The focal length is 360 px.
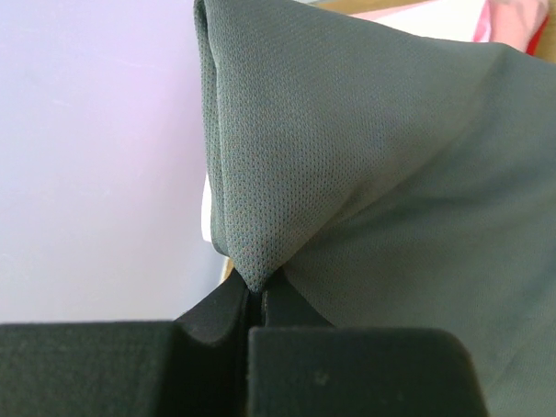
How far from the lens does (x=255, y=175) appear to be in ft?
0.335

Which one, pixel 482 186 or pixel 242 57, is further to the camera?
pixel 482 186

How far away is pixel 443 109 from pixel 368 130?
0.163 feet

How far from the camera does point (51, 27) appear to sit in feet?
1.121

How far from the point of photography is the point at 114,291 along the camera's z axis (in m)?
0.438

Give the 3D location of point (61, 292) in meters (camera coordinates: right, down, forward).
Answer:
(-0.245, 0.095, 0.400)

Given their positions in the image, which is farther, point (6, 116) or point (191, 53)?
point (191, 53)

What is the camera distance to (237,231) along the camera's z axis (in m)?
0.103

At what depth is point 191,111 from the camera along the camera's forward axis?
44.9cm

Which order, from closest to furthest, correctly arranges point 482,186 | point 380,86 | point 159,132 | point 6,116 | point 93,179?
point 380,86 → point 482,186 → point 6,116 → point 93,179 → point 159,132

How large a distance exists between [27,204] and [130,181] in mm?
105

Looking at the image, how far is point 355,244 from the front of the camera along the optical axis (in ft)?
0.493

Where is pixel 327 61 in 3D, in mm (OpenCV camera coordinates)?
(17, -51, 126)

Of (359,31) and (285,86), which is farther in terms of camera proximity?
(359,31)

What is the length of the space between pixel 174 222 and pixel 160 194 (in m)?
0.043

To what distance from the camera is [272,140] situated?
0.340ft

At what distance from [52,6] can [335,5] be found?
10.94 inches

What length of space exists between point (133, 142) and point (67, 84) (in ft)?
0.283

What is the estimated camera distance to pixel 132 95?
0.401 meters

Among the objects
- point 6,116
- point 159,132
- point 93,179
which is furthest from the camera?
point 159,132

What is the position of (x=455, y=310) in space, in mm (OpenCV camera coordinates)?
(84, 49, 169)

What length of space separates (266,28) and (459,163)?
106 mm

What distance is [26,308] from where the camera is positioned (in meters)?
0.381
